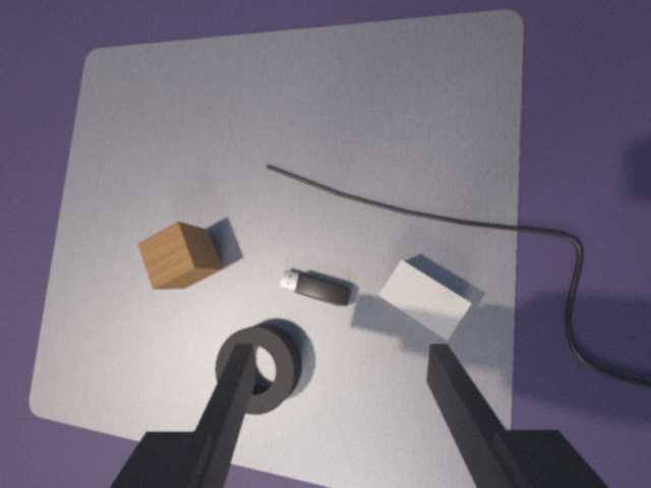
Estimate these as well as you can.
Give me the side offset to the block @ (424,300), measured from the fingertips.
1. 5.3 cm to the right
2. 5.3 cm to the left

1

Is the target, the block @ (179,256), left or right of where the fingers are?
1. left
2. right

1

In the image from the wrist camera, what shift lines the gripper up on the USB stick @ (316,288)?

1.3 cm to the left and 1.0 cm up

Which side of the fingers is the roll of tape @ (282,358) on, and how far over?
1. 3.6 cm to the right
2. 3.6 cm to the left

2

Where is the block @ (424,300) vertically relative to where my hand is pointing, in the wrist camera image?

1.3 cm up

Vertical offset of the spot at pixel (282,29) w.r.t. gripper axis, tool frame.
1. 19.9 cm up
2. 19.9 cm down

1

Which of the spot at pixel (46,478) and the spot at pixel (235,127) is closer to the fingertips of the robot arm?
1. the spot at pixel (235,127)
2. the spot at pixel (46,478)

1

